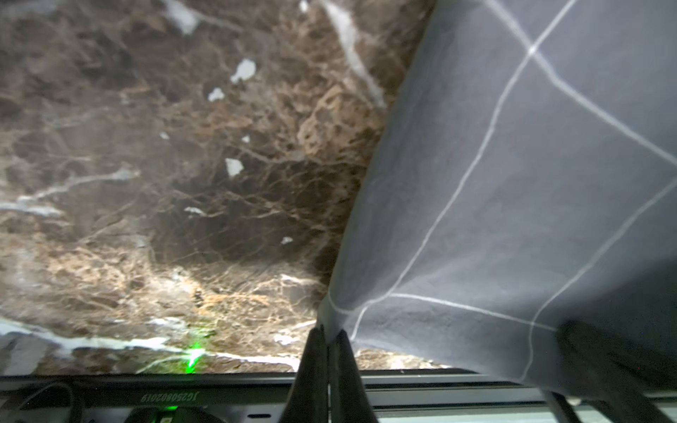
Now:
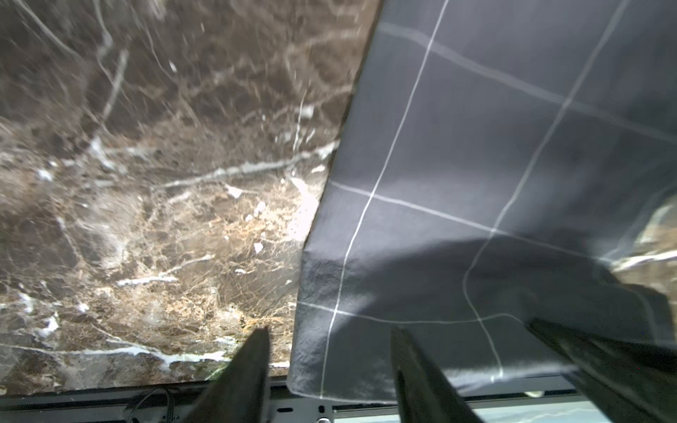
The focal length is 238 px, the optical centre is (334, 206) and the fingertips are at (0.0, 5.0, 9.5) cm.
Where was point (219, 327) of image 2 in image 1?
[155, 303]
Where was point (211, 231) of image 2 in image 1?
[128, 115]
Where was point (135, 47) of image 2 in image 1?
out of view
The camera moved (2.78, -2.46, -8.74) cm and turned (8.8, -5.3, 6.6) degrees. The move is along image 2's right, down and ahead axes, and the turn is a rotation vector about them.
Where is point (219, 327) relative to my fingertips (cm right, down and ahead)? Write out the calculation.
Same point in image 1: (155, 303)
Lens distortion: small, but non-square pixels can throw off triangulation
Estimated depth ≈ 20.4 cm
Right of the camera ≈ -9.9 cm
Down from the camera ≈ 9.7 cm
From the fingertips = (right, down, depth) − fingertips = (-9.9, 9.7, 20.4) − (0.0, 5.0, 9.5) = (-9.9, 4.7, 10.9) cm
If I closed now, would that point be between the fingertips? no
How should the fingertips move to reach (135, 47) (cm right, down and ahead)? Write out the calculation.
Same point in image 1: out of view, so can't triangulate
Estimated depth ≈ 13.5 cm
Right of the camera ≈ -11.4 cm
Down from the camera ≈ -8.5 cm
From the fingertips = (right, down, depth) − fingertips = (-11.4, -8.5, 13.5) − (0.0, 5.0, 9.5) = (-11.4, -13.5, 4.0) cm
If I closed now, would that point be between the fingertips? no
